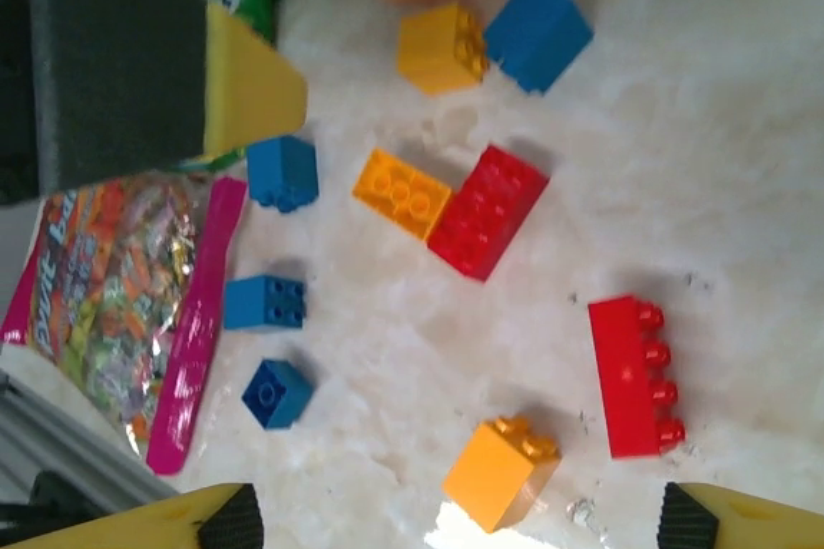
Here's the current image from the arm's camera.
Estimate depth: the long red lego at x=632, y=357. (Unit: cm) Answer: 22.2 cm
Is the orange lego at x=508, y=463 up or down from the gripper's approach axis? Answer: down
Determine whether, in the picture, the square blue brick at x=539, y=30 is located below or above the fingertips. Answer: above
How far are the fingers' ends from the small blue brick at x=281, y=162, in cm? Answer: 30.6 cm
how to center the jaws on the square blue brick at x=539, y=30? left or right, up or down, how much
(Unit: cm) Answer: right 3.8 cm; up 7.1 cm
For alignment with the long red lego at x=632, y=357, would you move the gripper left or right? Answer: right
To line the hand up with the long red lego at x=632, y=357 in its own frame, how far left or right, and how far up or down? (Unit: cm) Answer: right 6.8 cm; down 4.5 cm
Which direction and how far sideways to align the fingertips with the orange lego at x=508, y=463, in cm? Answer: right 2.1 cm
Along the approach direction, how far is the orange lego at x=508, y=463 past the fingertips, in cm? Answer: 11.9 cm
